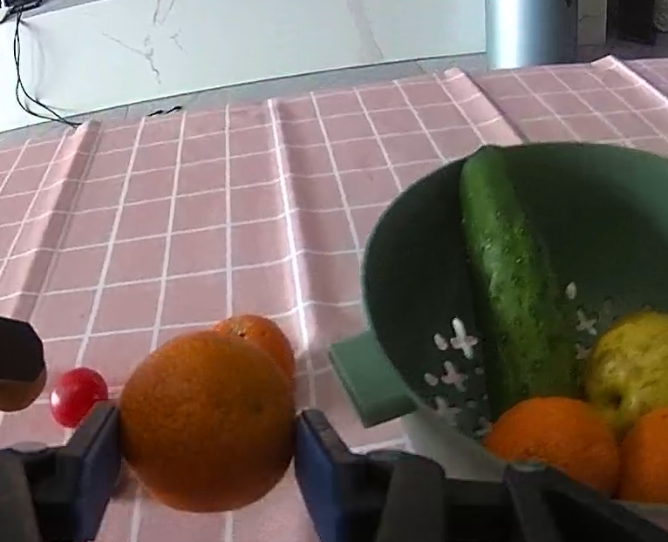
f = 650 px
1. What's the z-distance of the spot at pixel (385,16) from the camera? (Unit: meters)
Roughly 1.625 meters
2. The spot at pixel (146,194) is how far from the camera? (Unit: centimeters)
Roughly 44.7 centimeters
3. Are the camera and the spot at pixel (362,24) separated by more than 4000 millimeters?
No
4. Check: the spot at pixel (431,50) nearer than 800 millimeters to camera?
No
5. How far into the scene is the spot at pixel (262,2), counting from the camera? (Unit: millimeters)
Roughly 1554 millimeters
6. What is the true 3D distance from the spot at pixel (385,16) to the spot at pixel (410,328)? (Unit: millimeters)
Roughly 1524 millimeters
